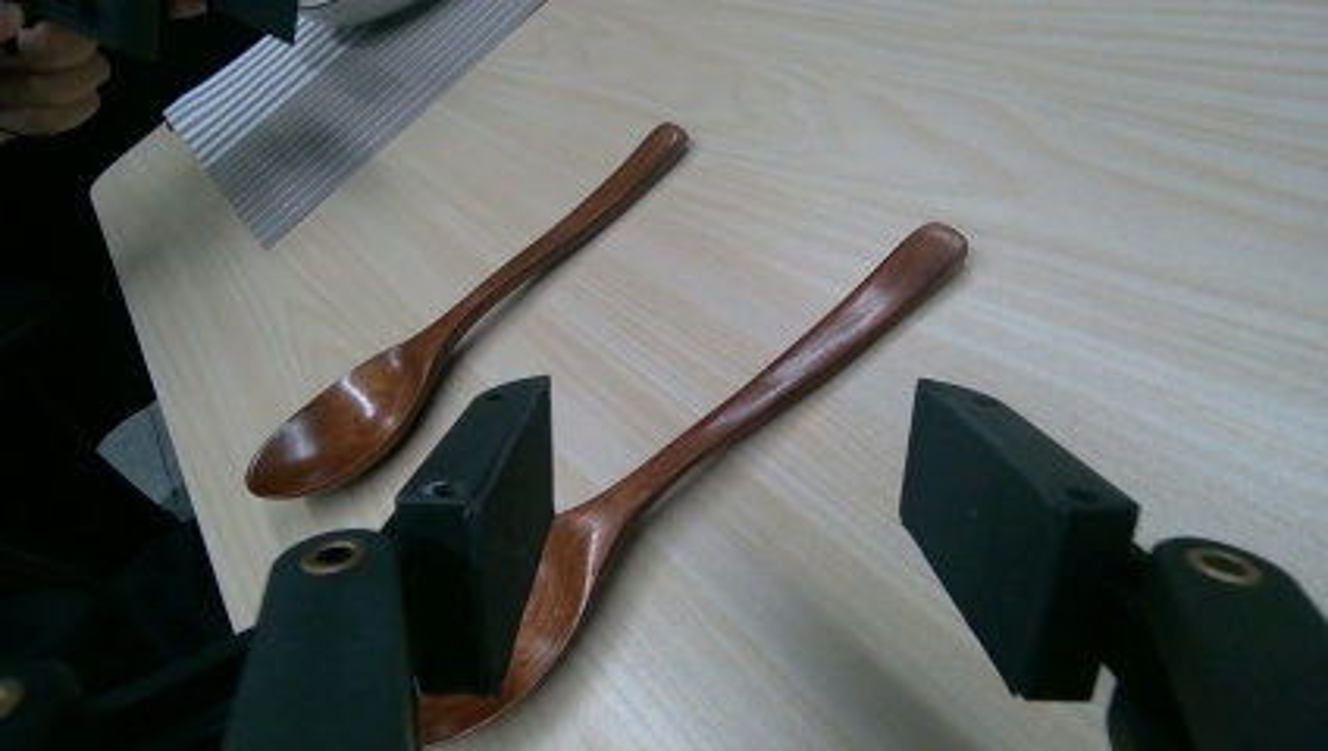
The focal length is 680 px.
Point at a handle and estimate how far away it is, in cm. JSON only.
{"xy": [909, 273], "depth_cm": 16.9}
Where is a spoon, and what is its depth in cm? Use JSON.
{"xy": [342, 430], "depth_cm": 21.2}
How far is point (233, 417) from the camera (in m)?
0.265
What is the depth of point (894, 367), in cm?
16.4
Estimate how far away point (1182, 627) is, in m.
0.057
